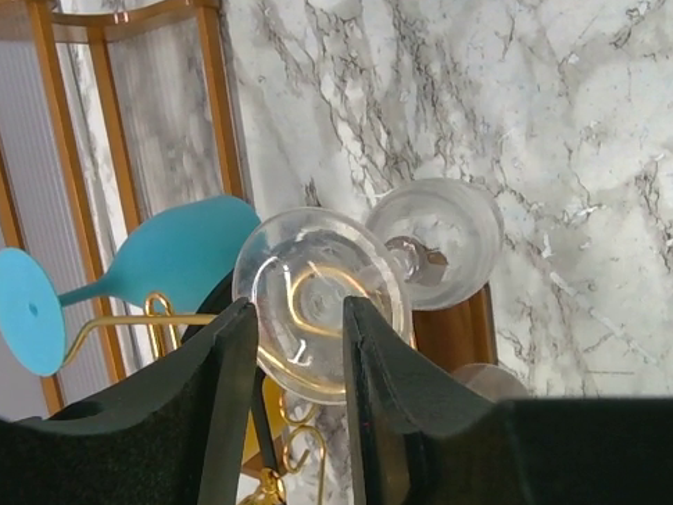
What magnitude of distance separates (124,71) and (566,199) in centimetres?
47.5

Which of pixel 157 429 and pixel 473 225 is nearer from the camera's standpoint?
pixel 157 429

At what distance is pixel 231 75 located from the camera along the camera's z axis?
51.2 cm

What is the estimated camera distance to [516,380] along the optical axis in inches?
17.06

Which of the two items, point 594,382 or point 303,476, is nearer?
point 594,382

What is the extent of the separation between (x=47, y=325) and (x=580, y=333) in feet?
1.153

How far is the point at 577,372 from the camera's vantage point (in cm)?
40.8

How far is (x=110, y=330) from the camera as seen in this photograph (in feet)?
1.486

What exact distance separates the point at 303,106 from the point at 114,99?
248mm

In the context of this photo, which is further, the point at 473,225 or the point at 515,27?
the point at 473,225

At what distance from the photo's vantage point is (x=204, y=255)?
37.1 centimetres

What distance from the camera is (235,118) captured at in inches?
20.55

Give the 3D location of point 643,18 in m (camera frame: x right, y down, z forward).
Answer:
(0.186, -0.142, 0.327)

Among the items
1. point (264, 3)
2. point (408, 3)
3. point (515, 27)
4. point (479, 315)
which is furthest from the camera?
point (264, 3)

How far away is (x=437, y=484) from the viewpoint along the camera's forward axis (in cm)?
5.0

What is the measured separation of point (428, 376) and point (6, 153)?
522 millimetres

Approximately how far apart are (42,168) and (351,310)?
1.427ft

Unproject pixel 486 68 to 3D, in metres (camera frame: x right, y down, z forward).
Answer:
(0.106, -0.130, 0.384)

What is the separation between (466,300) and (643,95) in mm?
185

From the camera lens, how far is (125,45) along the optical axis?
57.5cm

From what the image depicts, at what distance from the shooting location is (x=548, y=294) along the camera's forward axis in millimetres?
403

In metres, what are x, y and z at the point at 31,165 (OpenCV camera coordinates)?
(-0.274, -0.078, 0.479)

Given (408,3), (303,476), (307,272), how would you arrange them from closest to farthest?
(307,272), (408,3), (303,476)
